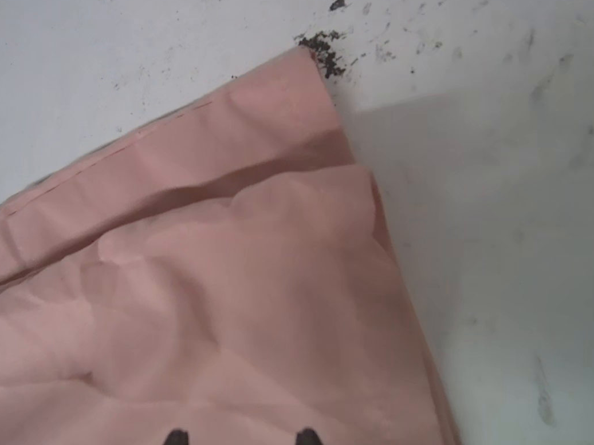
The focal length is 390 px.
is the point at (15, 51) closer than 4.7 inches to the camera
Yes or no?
no
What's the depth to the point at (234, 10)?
around 8.6 inches
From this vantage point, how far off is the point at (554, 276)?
around 6.3 inches
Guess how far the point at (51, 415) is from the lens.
around 6.2 inches
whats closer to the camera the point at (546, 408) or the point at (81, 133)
the point at (546, 408)
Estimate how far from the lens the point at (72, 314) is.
around 6.3 inches
